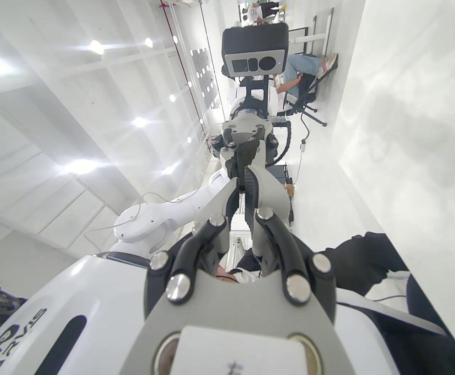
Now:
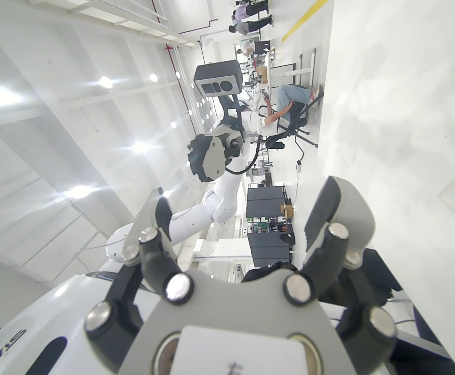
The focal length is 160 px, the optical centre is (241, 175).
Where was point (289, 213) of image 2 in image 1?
[289, 192]
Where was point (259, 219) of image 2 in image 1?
hidden
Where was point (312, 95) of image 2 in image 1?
[324, 66]
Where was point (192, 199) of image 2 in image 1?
[194, 176]
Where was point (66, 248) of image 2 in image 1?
[76, 220]
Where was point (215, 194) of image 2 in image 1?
[222, 177]
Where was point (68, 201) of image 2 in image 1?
[72, 175]
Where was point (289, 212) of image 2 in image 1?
[289, 191]
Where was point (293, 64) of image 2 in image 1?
[305, 28]
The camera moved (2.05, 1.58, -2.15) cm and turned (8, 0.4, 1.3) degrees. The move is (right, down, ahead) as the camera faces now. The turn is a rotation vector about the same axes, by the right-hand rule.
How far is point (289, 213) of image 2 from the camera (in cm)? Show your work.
Match in image 1: (289, 192)
Lens distortion: small
With the camera's turn undone = (289, 192) rotated by (-8, -0.4, -1.3) degrees = (290, 214)
Shift in x = 290 - 289 = 1 px, too small to triangulate
Depth ≈ 501.1 cm
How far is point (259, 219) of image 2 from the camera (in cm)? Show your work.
Match in image 1: hidden, so can't triangulate
Depth ≈ 533.4 cm
